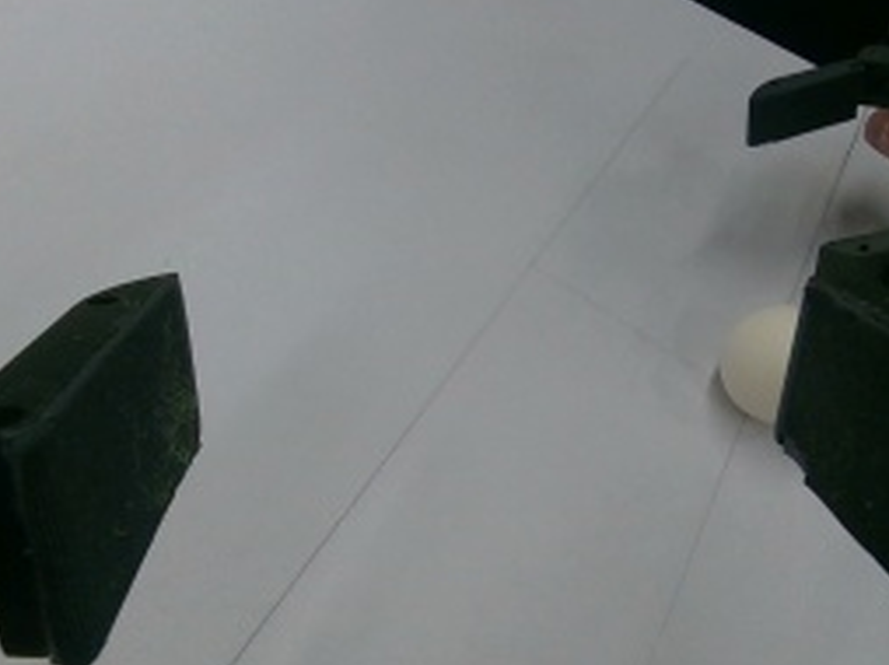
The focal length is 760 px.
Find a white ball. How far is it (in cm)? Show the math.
Pixel: (757, 348)
Opposite edges: (742, 409), (768, 308)
Size in pixels = √((768 - 742)² + (409 - 308)²) = 104 px
Actual size ≈ 3.4 cm
Depth = focal length × actual size / size in pixels = 760 × 3.4 / 104 = 24.8 cm
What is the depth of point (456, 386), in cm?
24.2
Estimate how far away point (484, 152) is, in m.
0.31
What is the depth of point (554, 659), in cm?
20.1
